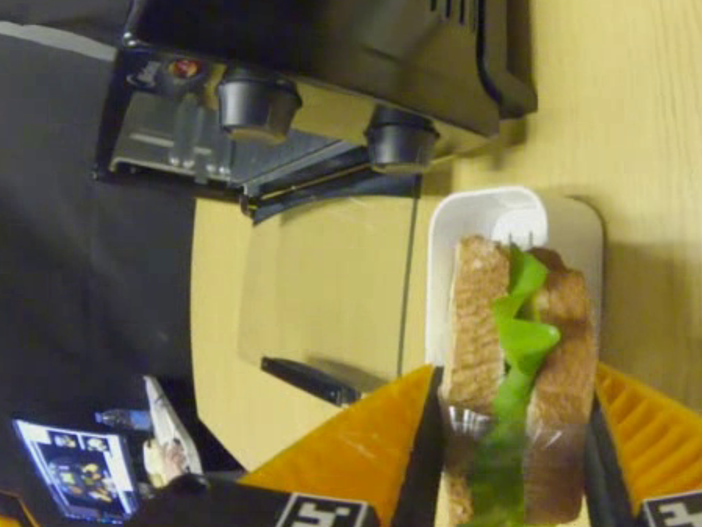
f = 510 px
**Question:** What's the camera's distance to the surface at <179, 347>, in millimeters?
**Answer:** That's 1372 millimeters.

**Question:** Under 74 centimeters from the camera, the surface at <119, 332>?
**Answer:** No

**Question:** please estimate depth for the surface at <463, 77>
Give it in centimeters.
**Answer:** Roughly 21.3 centimeters.

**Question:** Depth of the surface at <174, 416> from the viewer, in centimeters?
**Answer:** Looks like 113.7 centimeters.

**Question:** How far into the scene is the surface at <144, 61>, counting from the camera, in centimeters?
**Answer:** Somewhere near 16.0 centimeters.

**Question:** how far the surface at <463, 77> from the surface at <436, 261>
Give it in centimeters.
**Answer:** roughly 9.9 centimeters

